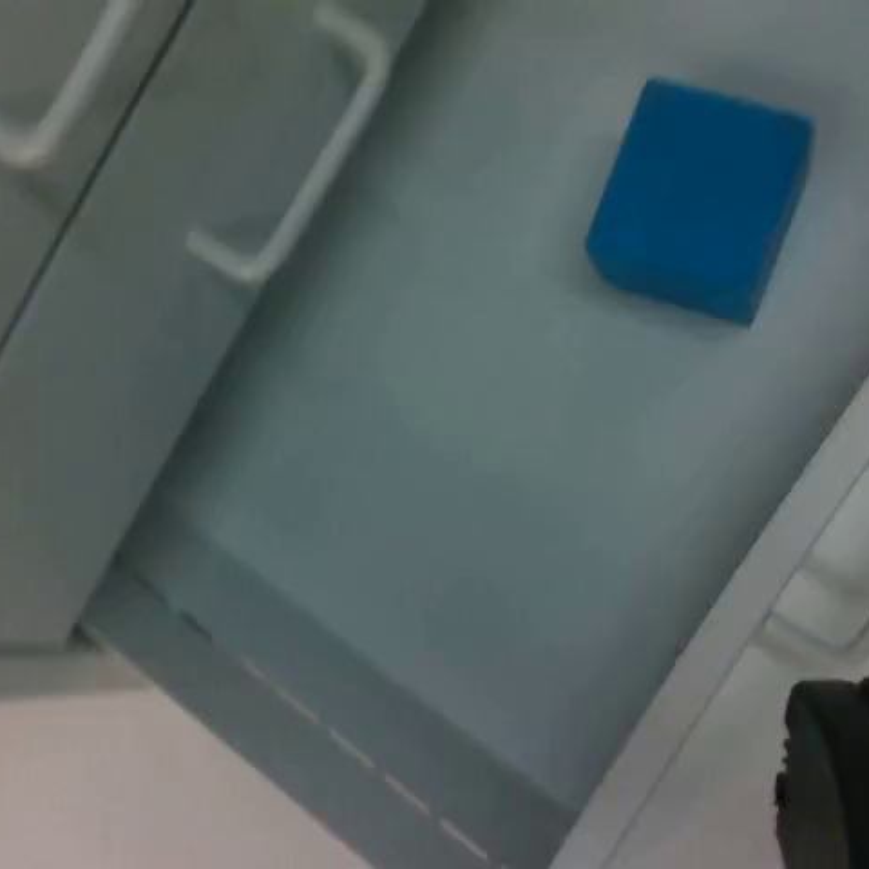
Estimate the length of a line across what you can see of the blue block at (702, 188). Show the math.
Actual size: about 6.5 cm
Opposite edges: (665, 302), (733, 96)
Size in pixels = sqrt((733 - 665)^2 + (302 - 96)^2) = 217 px
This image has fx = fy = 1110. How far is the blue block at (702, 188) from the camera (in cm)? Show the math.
Distance = focal length * actual size / size in pixels = 1110 * 6.5 / 217 = 33.2 cm
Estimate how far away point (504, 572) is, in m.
0.379
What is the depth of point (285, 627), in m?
0.401
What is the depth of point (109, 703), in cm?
44.6
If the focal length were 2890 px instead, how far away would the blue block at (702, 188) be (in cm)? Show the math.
Distance = focal length * actual size / size in pixels = 2890 * 6.5 / 217 = 86.6 cm
